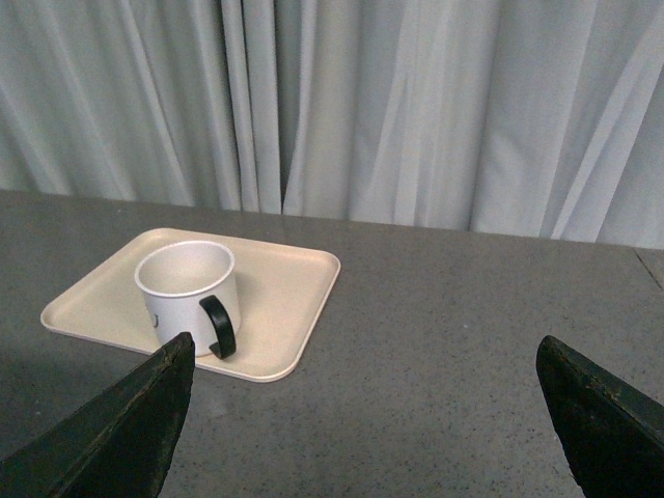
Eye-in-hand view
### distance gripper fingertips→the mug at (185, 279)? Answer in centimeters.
38.6

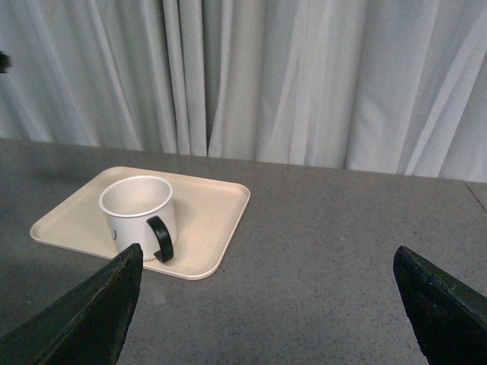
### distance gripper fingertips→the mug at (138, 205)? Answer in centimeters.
38.6

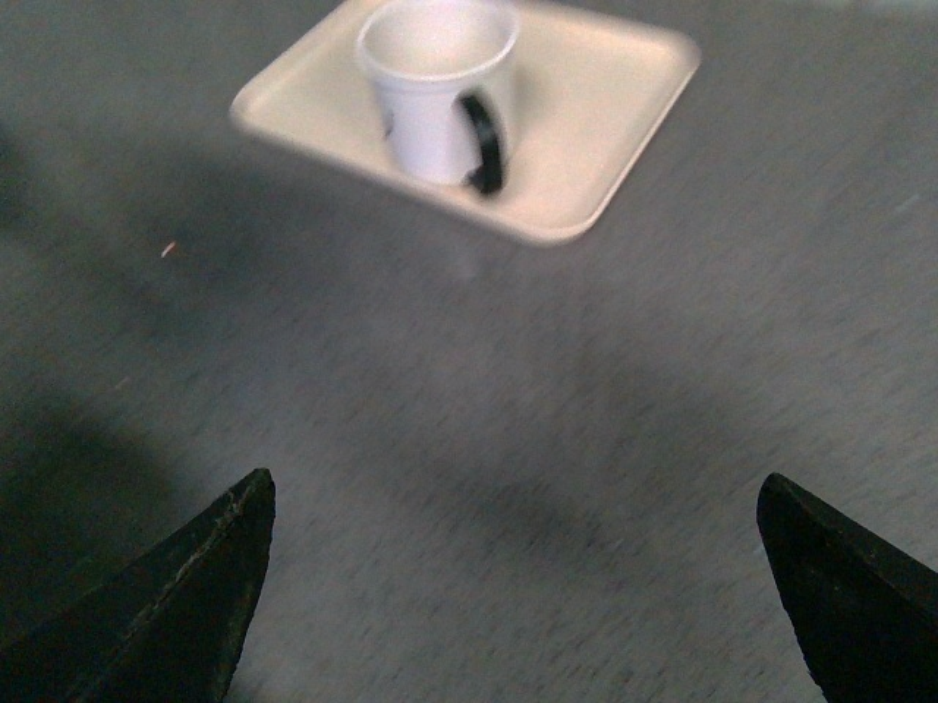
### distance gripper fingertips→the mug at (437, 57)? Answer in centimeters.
34.5

